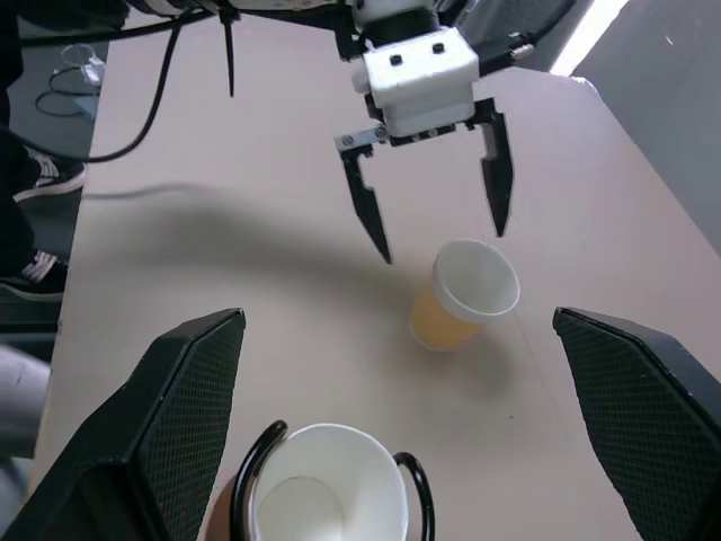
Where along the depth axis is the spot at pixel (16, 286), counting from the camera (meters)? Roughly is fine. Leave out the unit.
1.08
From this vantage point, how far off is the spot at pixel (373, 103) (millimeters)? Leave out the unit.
204
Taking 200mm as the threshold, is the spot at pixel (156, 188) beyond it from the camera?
Yes
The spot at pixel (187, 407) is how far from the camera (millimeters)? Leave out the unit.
71
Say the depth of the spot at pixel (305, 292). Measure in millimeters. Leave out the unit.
389
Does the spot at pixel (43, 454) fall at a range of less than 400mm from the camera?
Yes
